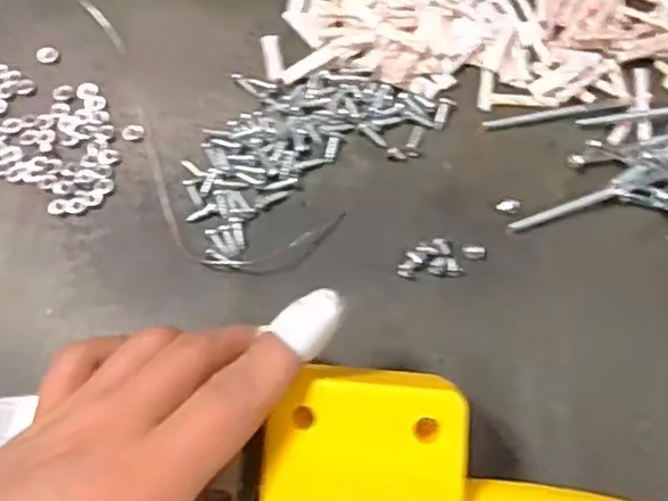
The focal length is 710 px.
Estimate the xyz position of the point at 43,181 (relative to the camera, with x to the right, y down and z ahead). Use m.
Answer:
(-0.123, -0.029, 0.288)

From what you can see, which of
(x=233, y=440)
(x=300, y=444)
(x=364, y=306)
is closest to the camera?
(x=233, y=440)

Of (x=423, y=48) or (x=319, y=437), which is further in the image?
(x=423, y=48)

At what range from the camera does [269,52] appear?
31.1 cm

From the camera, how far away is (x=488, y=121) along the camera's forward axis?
31.3cm

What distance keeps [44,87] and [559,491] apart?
0.832 ft

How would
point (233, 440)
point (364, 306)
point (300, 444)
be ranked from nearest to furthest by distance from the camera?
1. point (233, 440)
2. point (300, 444)
3. point (364, 306)

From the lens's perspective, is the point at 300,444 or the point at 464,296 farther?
the point at 464,296

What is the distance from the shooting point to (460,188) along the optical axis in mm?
306

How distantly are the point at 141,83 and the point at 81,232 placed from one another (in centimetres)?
7.3

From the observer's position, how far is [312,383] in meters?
0.222

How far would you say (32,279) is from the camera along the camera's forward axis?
0.278 meters

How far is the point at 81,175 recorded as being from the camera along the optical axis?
29.1 cm

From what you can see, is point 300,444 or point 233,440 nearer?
point 233,440

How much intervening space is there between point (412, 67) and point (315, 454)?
17.0 centimetres

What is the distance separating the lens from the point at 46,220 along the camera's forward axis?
28.4 cm

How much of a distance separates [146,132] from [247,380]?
0.141 meters

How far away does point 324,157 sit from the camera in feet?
0.992

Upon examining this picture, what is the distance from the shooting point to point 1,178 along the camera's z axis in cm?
28.7

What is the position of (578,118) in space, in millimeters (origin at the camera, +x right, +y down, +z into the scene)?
(102, -57, 316)

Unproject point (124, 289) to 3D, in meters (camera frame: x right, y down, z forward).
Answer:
(-0.085, 0.016, 0.282)

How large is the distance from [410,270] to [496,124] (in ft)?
0.250

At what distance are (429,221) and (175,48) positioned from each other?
0.136 m
